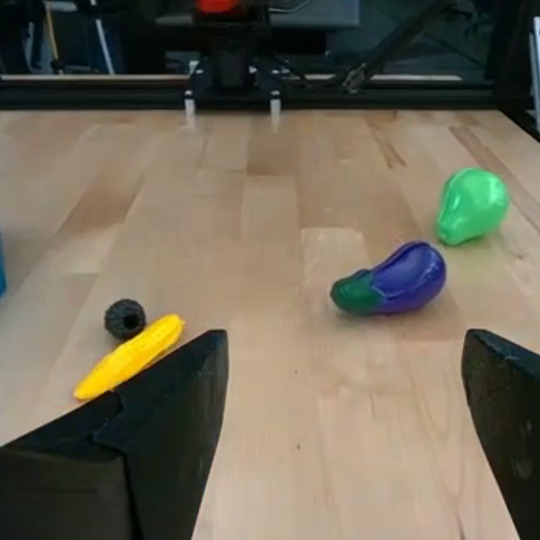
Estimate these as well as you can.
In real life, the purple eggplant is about 65 millimeters long.
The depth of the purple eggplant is 286 millimeters.
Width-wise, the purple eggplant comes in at 31 millimeters.
